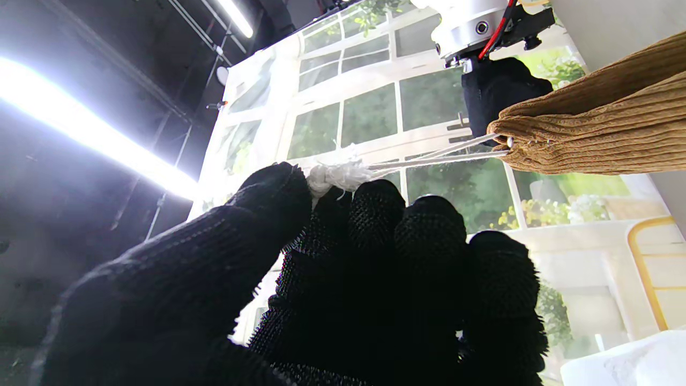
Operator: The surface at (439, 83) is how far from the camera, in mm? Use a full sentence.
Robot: From where the picture was taken, the surface at (439, 83) is about 756 millimeters away.
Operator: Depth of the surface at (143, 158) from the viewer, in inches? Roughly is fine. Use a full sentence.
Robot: In this image, the depth of the surface at (143, 158) is roughly 75 inches.
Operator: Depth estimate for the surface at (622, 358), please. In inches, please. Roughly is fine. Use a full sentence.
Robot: The range from the camera to the surface at (622, 358) is 16 inches.
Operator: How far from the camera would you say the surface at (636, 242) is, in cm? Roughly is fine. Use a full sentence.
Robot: The surface at (636, 242) has a depth from the camera of 46 centimeters.
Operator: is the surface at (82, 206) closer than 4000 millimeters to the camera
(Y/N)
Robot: Y
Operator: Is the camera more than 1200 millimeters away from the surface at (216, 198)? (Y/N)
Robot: N
